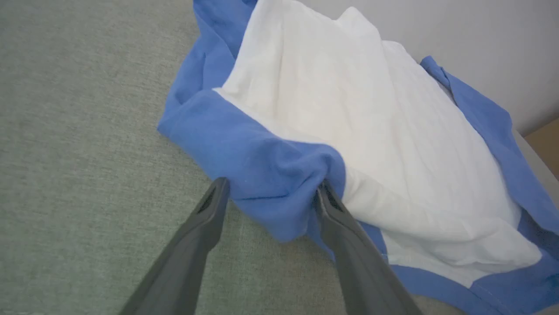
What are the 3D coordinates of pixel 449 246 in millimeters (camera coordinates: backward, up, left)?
(-163, -74, -135)

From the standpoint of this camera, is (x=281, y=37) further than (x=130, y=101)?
Yes

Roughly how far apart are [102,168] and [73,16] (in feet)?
0.56

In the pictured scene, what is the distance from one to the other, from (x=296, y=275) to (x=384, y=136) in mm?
143

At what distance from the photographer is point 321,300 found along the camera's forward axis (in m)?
0.14

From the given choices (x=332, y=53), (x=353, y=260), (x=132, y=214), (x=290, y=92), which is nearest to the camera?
(x=353, y=260)

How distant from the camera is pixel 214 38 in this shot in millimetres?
183

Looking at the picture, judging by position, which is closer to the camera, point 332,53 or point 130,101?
point 130,101

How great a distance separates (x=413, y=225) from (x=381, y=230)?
0.02 metres

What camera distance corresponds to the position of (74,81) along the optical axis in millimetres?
147

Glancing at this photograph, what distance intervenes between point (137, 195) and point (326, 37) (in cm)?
25.1

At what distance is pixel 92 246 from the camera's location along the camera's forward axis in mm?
109

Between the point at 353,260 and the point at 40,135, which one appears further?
the point at 40,135

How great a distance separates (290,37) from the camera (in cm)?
22.4

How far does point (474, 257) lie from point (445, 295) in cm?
4.0

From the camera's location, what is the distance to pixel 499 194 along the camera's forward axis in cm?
23.3

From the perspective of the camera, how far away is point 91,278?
4.11 inches

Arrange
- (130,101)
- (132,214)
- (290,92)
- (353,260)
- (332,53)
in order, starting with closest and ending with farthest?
(353,260)
(132,214)
(130,101)
(290,92)
(332,53)

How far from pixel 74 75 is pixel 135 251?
0.13m

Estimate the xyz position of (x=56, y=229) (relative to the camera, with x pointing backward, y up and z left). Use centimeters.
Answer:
(-10.6, -4.0, 11.4)

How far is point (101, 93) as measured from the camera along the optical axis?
14.7cm

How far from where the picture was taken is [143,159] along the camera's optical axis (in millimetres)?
133

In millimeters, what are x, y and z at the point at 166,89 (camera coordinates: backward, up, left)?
(-166, 49, 86)
